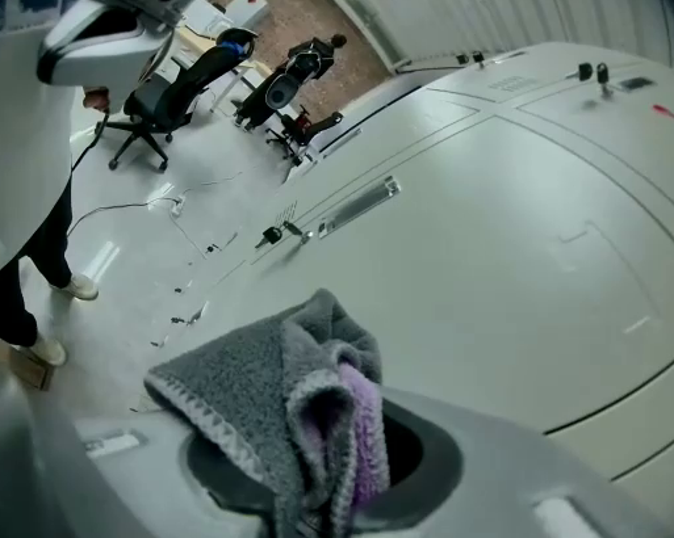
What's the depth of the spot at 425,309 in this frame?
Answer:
From where the picture was taken, the spot at 425,309 is about 11.2 centimeters away.
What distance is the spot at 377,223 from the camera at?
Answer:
The picture puts the spot at 377,223 at a depth of 18.5 centimeters.
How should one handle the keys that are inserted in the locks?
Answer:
Turn them gently, without bending them.
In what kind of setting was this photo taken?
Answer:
It was taken in an indoor workspace with a glossy, light-coloured floor.
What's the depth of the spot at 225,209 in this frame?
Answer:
From the lens, the spot at 225,209 is about 158.1 centimeters away.
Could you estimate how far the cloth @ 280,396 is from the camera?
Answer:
The depth of the cloth @ 280,396 is 6.0 centimeters.
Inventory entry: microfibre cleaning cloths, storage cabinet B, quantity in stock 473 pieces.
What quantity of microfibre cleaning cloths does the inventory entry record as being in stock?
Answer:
473 pieces
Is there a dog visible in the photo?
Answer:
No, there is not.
